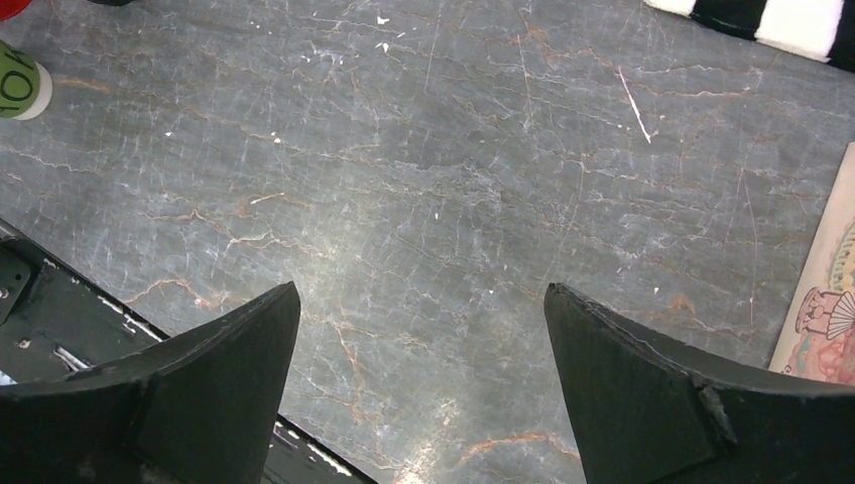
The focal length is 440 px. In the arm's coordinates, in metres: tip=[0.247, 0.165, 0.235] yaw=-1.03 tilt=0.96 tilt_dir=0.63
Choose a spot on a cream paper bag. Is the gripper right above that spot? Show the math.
Cream paper bag: pixel (815, 350)
Where the gripper would land: (455, 280)
Offset right in the picture ≈ 0.255 m
Offset up in the picture ≈ -0.048 m
Picture right, in the arm's axes = (cos(yaw), sin(yaw)) = (cos(-1.03), sin(-1.03)) = (0.515, -0.857)
Picture up, in the arm's axes = (-sin(yaw), cos(yaw)) = (0.857, 0.515)
Move = offset right × picture right + offset up × picture up = 0.255 × (0.515, -0.857) + (-0.048) × (0.857, 0.515) = (0.090, -0.243) m
New position = tip + move = (0.247, 0.165) + (0.090, -0.243) = (0.337, -0.078) m
Distance to move = √(0.090² + (-0.243)²) = 0.259 m
Lined up (within 0.02 m)? 0.259 ≥ 0.02, so no
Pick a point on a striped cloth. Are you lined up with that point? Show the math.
Striped cloth: pixel (806, 27)
Where the gripper would land: (455, 280)
Offset right in the picture ≈ 0.276 m
Offset up in the picture ≈ 0.198 m
Picture right, in the arm's axes = (cos(yaw), sin(yaw)) = (cos(-1.03), sin(-1.03)) = (0.515, -0.857)
Picture up, in the arm's axes = (-sin(yaw), cos(yaw)) = (0.857, 0.515)
Move = offset right × picture right + offset up × picture up = 0.276 × (0.515, -0.857) + 0.198 × (0.857, 0.515) = (0.312, -0.135) m
New position = tip + move = (0.247, 0.165) + (0.312, -0.135) = (0.559, 0.030) m
Distance to move = √(0.312² + (-0.135)²) = 0.340 m
Lined up (within 0.02 m)? 0.340 ≥ 0.02, so no
